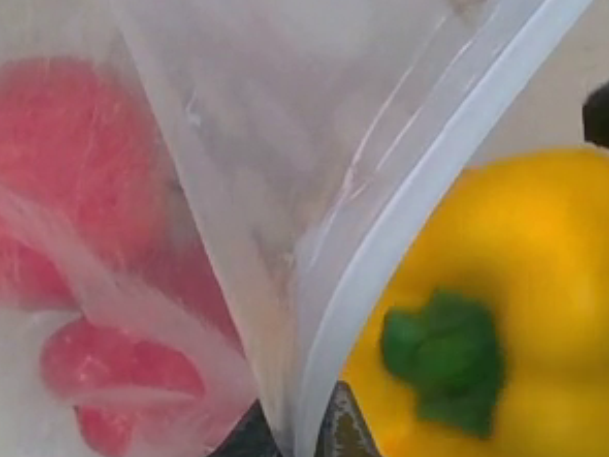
What distance separates the spot at [331, 9] from the camera (centimetres)? 31.5 cm.
What distance separates the spot at [292, 19] from the camera (centimetres)? 31.4 cm.
What distance separates the spot at [83, 116] from the camera (centimetres)? 29.5 cm.
What distance separates the spot at [116, 98] from the camera (centimetres)? 30.2 cm.
What distance separates the spot at [85, 271] from the camera (centimetres)? 30.3 cm.
